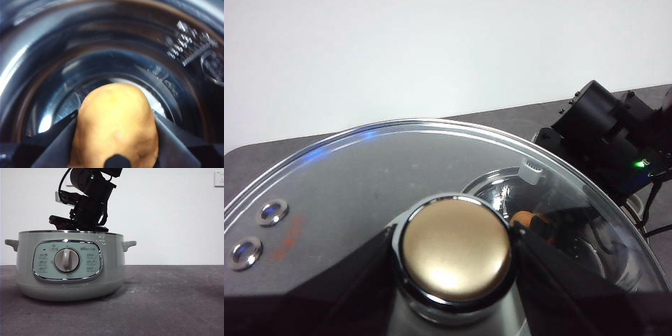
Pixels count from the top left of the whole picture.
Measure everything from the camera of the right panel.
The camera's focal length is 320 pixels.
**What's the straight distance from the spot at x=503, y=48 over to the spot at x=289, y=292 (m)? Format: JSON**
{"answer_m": 0.831}

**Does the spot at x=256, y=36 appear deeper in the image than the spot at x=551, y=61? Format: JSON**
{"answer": false}

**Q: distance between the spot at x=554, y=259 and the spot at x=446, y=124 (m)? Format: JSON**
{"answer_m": 0.142}

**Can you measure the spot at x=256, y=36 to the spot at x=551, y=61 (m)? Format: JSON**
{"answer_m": 0.702}

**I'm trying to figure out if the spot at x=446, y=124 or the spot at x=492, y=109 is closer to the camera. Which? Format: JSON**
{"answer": "spot at x=446, y=124"}

